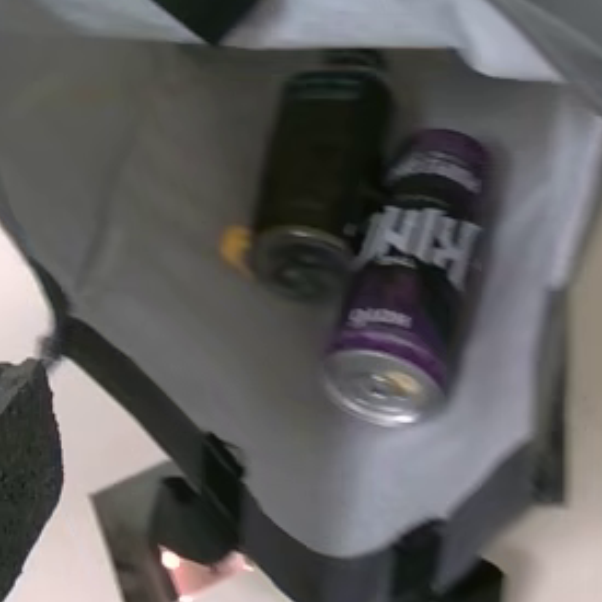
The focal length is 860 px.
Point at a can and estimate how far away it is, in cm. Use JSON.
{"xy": [390, 360], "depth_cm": 37.1}
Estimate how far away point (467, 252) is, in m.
0.422
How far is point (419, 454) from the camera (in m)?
0.400
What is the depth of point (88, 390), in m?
0.454
